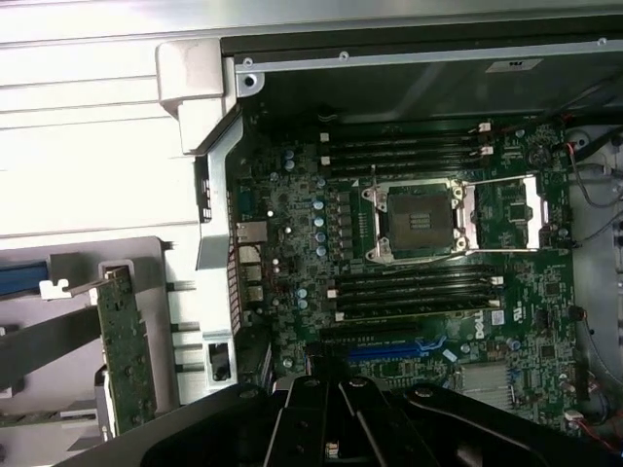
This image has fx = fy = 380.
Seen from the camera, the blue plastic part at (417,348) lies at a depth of 34.8 cm.
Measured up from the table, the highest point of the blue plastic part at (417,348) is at 2.8 cm.
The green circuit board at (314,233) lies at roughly 34.7 cm from the camera.
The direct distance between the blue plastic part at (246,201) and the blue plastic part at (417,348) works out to 20.3 cm.
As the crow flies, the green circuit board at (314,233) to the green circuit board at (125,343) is 18.2 cm.
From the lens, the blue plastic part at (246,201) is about 33.9 cm away.
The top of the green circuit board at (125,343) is 8.0 cm above the table.
